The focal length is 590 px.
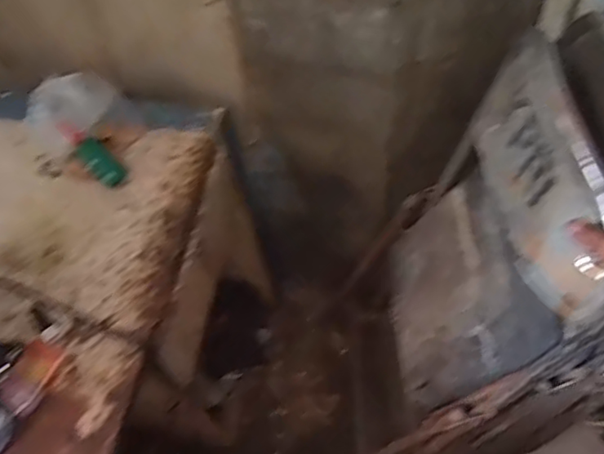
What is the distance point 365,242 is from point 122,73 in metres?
0.623

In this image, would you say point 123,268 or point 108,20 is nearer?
point 123,268

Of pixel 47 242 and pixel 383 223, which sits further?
pixel 383 223

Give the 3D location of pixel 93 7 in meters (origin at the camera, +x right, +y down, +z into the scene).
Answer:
(-0.337, -0.354, 0.947)

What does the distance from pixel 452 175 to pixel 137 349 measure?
62.3 cm

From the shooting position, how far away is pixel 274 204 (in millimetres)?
1266

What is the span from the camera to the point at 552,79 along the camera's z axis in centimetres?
65.1

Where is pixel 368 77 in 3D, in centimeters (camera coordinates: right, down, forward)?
(10.8, -24.2, 95.1)

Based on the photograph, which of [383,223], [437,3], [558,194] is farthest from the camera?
[383,223]

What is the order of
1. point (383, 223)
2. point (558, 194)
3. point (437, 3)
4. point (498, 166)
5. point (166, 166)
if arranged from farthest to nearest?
1. point (383, 223)
2. point (166, 166)
3. point (437, 3)
4. point (498, 166)
5. point (558, 194)

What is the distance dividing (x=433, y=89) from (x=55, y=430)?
0.727m

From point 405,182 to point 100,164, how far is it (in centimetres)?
56.6

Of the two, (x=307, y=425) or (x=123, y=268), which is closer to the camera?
(x=123, y=268)

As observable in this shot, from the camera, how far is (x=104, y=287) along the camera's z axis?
2.650 ft

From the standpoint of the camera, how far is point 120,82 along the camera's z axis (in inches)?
41.29

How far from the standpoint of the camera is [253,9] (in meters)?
0.900

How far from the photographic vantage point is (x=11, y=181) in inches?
36.22

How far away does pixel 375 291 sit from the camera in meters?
1.524

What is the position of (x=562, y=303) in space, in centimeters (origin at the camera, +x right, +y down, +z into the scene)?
(29.7, 8.7, 66.8)

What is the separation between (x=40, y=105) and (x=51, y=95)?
3.1cm

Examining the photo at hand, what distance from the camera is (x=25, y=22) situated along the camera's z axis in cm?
99.5

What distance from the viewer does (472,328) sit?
0.910 meters

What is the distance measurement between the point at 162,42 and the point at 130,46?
2.35 inches
